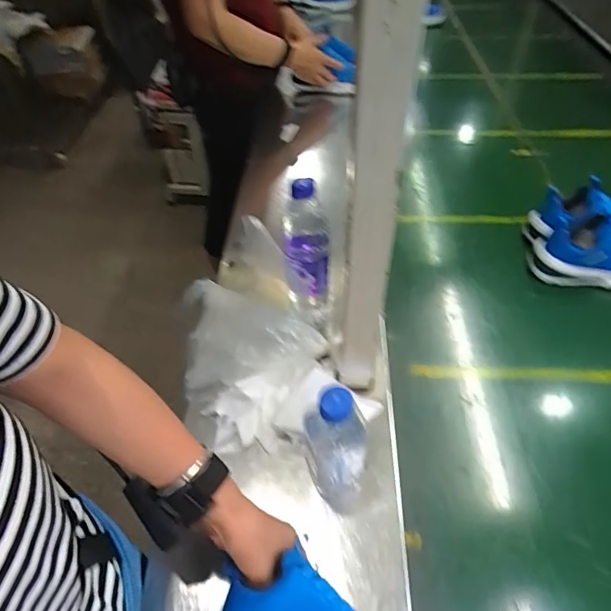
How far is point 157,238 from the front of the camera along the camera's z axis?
6.746 feet

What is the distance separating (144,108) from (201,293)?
4.234 ft

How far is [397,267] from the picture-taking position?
813mm

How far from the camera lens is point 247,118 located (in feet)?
3.626

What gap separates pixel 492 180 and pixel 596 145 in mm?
223

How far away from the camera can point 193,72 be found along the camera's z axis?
1.058 m

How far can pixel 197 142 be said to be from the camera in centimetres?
178.8

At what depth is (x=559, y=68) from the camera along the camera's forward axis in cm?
105.6

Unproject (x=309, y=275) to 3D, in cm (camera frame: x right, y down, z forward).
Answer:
(0.5, -4.0, 59.9)

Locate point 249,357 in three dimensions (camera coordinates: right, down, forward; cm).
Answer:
(-7.2, 6.7, 58.1)

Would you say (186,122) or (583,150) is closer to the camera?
(583,150)

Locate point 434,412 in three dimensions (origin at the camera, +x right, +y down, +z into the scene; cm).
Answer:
(16.8, 13.9, 58.6)

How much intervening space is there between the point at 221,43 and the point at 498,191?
29.54 inches

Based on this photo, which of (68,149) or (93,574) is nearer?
(93,574)

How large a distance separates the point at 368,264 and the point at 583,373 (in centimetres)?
40.1

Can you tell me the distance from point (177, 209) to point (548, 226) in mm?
1612

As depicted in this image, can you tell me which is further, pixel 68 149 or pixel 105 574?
pixel 68 149

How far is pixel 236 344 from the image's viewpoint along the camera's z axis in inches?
22.82

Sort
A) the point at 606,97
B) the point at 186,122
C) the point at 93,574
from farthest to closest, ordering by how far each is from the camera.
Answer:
the point at 186,122
the point at 606,97
the point at 93,574

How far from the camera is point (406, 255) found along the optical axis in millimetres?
823

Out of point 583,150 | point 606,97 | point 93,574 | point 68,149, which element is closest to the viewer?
point 93,574

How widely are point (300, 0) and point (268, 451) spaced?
146.9 centimetres

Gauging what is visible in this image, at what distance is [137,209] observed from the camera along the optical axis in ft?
6.874
